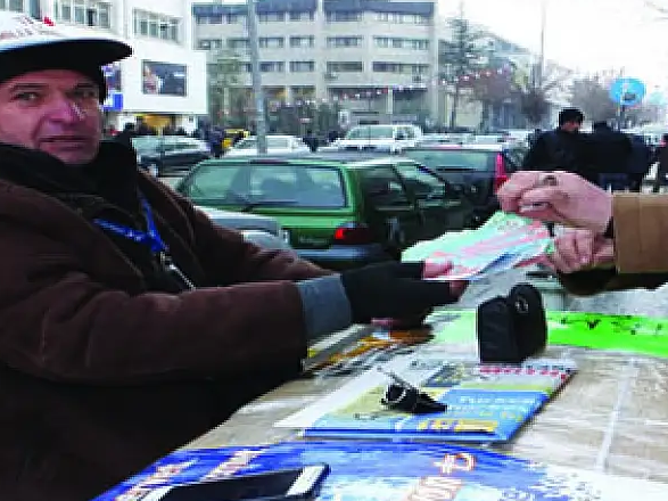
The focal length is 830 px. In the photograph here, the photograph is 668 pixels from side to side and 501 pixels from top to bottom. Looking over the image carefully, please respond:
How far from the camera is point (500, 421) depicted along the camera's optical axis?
1312 millimetres

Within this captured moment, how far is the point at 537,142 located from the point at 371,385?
31.1ft

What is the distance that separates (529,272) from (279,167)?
280 centimetres

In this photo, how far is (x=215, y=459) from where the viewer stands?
1.33m

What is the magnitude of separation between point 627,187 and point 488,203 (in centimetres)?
281

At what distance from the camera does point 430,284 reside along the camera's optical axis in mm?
1899

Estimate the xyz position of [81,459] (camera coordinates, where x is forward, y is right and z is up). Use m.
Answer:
(1.71, -0.49, -0.41)

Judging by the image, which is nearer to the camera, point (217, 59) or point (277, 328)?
point (277, 328)

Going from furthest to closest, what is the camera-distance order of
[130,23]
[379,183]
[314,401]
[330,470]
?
[130,23] → [379,183] → [314,401] → [330,470]

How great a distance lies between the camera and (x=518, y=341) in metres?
1.80

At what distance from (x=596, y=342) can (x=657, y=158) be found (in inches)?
913

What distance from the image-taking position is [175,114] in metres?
51.2

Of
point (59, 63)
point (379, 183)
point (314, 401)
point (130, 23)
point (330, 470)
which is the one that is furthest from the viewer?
point (130, 23)

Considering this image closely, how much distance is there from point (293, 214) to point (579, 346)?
6.27 metres

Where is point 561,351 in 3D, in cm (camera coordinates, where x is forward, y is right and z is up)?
(191, 54, -24)

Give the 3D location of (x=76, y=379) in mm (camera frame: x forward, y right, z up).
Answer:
(1610, -469, -238)

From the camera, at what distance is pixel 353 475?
1.16 meters

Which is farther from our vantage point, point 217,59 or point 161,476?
point 217,59

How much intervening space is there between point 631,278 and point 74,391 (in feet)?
4.92

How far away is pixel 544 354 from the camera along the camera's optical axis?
1.88 meters

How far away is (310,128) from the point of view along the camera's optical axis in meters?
68.6

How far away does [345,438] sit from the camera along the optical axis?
1.35 m

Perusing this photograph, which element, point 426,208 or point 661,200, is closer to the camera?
point 661,200
